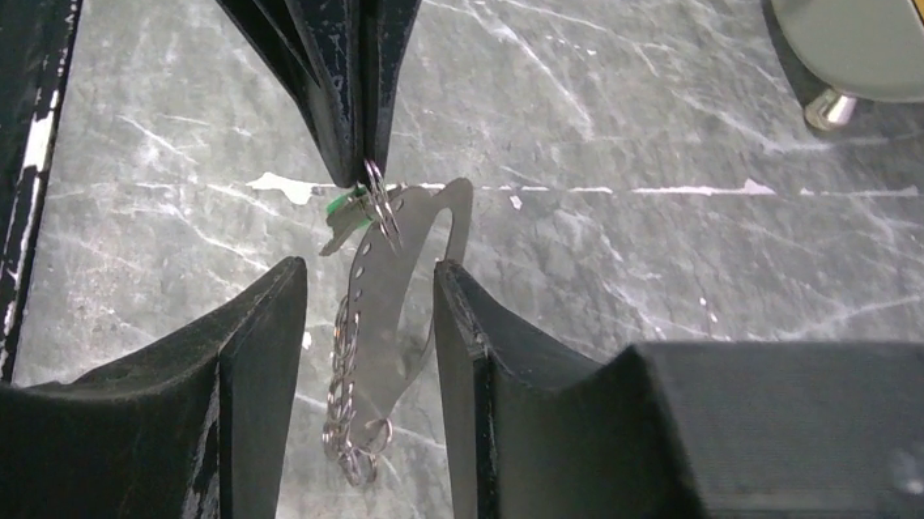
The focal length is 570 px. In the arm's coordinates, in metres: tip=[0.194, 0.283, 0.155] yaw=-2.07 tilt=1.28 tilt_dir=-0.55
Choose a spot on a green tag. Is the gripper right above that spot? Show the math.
Green tag: at (344, 207)
Spot straight below the gripper: (336, 354)
Gap right in the image ~ -0.006 m
Gap up in the image ~ 0.028 m
Image right, in the arm's axes = (cos(yaw), sin(yaw)) = (cos(-2.07), sin(-2.07)) = (-0.479, -0.878)
Image up, in the arm's axes = (-sin(yaw), cos(yaw)) = (0.878, -0.479)
Move = gap right * image right + gap up * image up = -0.006 * (-0.479, -0.878) + 0.028 * (0.878, -0.479) = (0.027, -0.008) m
Goal = tip + move = (0.194, 0.283) + (0.027, -0.008) = (0.221, 0.275) m
Length of the move = sqrt(0.027**2 + (-0.008)**2) = 0.028 m
Lined up (within 0.02 m)? 0.028 >= 0.02, so no
